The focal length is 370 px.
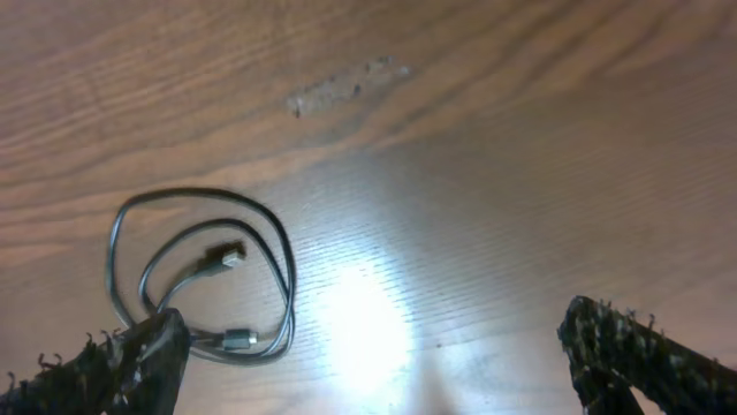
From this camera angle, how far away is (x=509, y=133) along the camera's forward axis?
0.24 meters

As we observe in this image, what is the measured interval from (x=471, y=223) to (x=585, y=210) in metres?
0.08

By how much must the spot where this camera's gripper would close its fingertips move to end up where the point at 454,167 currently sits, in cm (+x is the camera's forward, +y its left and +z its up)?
(15.8, -6.1, 6.1)

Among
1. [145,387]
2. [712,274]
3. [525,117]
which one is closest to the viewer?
[145,387]

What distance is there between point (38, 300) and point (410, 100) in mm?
340

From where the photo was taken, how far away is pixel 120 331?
31.0cm

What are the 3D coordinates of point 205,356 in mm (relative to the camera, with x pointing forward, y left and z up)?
(312, 134, -127)

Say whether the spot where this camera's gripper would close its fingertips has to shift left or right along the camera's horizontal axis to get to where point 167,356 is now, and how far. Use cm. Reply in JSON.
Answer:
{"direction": "left", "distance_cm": 4.6}

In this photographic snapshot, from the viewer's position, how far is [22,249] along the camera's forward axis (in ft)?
0.96

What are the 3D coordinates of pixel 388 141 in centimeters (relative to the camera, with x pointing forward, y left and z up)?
(25.1, -1.6, 4.3)

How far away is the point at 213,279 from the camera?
11.45 inches

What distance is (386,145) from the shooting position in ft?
0.83

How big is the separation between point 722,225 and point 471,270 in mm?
170

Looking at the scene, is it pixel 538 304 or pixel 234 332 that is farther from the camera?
pixel 234 332

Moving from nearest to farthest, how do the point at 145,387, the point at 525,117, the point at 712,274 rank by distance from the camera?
the point at 145,387 < the point at 525,117 < the point at 712,274

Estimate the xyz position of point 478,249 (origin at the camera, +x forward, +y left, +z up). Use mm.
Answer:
(269, -82, -31)

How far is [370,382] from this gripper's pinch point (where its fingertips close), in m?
0.24

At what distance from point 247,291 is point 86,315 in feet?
0.47

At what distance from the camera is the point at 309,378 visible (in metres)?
0.31

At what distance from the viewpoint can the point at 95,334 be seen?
1.029ft

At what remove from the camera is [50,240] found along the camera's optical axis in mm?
290

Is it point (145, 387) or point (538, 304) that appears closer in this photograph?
point (145, 387)

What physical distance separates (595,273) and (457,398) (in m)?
0.15

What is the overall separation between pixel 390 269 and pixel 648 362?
0.21m

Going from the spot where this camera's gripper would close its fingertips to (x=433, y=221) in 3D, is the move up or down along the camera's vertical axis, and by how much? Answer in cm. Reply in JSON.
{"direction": "up", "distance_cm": 2.3}

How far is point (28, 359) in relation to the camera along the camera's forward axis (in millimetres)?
326

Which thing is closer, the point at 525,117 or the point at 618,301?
the point at 525,117
